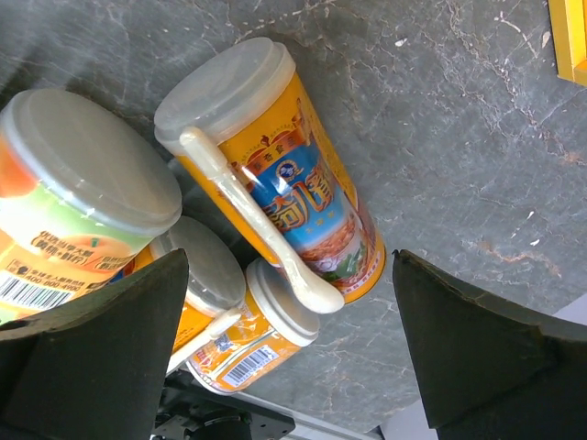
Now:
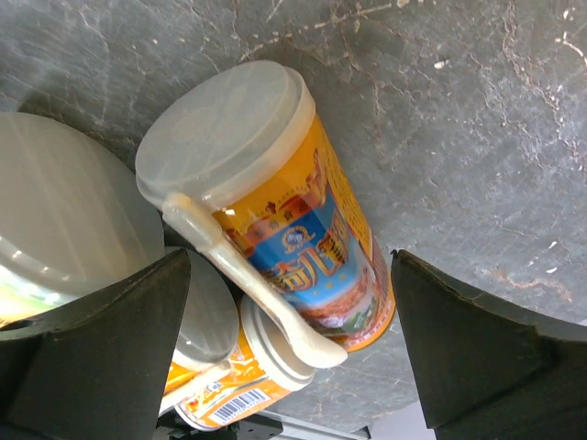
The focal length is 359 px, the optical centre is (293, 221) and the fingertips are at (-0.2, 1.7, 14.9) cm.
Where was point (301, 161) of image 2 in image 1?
[287, 105]
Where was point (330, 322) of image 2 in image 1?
[325, 264]
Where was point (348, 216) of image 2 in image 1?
[333, 168]
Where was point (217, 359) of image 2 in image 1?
[228, 307]
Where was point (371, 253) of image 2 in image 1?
[356, 205]
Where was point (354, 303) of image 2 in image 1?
[344, 244]
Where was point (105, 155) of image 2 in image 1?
[126, 127]
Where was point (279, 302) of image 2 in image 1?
[279, 239]
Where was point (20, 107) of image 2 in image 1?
[62, 88]
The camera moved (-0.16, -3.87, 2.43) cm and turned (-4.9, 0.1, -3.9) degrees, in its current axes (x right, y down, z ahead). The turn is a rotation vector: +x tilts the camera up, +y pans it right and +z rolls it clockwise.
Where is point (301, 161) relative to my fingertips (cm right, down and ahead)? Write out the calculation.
In image 1: (287, 105)
Lens distortion: small
With the camera's turn undone = (287, 105) rotated by (4.9, -0.1, 3.9) degrees = (295, 70)
Disparity in y = 70 - 161 = -91 px
Pixels from centre = 70 - 221 = -151 px
Depth = (focal length * move down - pixels from centre * move ahead) / disparity = (359 * (-3.87) - (-151) * 2.43) / (-91) = (-1389.33 - (-366.93)) / (-91) = -1022.4 / (-91) = 11.2 cm
Right of the camera = (x - centre x) * depth / focal length = (301 - 293) * 11.2 / 359 = 0.2 cm
Down from the camera = (y - centre y) * depth / focal length = (161 - 221) * 11.2 / 359 = -1.9 cm
From the fingertips = (right, down, depth) - fingertips = (0.2, -1.9, 11.2) - (-0.2, 1.7, 14.9) = (0.4, -3.6, -3.7) cm
Between the fingers? no
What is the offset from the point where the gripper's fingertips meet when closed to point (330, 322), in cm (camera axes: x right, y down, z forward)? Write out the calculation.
In image 1: (325, 264)
Lens distortion: small
With the camera's turn undone = (325, 264) rotated by (4.9, -0.1, 3.9) degrees = (322, 235)
Disparity in y = 235 - 322 = -87 px
Pixels from centre = 235 - 221 = 14 px
Depth = (focal length * move down - pixels from centre * move ahead) / disparity = (359 * (-3.87) - 14 * 2.43) / (-87) = (-1389.33 - 34.02) / (-87) = -1423.35 / (-87) = 16.4 cm
Right of the camera = (x - centre x) * depth / focal length = (330 - 293) * 16.4 / 359 = 1.7 cm
Down from the camera = (y - centre y) * depth / focal length = (322 - 221) * 16.4 / 359 = 4.6 cm
From the fingertips = (right, down, depth) - fingertips = (1.7, 4.6, 16.4) - (-0.2, 1.7, 14.9) = (1.9, 2.9, 1.5) cm
Between the fingers? no
